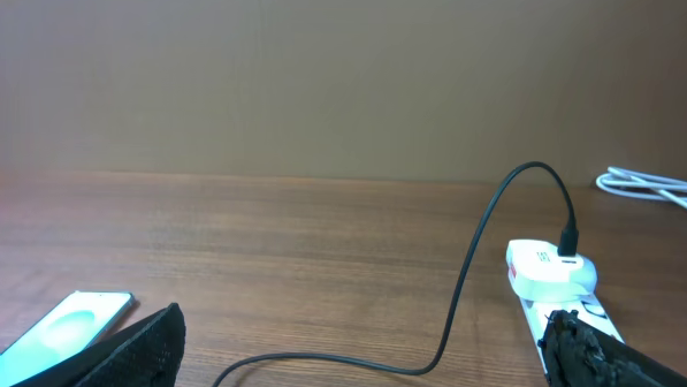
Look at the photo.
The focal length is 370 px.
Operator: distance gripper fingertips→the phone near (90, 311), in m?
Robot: 0.371 m.
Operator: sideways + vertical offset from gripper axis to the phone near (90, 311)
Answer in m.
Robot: Left by 0.260 m, then down by 0.177 m.
